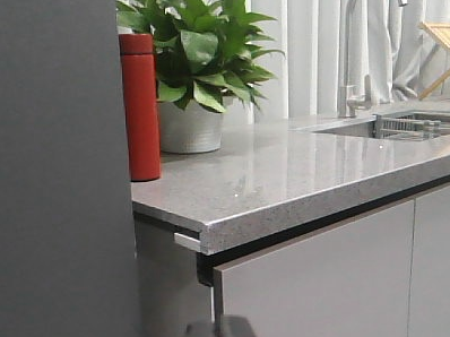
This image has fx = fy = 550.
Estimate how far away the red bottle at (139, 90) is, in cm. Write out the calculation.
True size ≈ 23.0 cm
Opposite edges: (135, 34), (146, 179)
Size in pixels = sqrt((146 - 135)^2 + (179 - 34)^2) = 145 px
Depth = focal length * true size / size in pixels = 550 * 23.0 / 145 = 87.2 cm
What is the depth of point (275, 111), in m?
1.643
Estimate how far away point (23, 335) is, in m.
0.546
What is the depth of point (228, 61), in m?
1.095
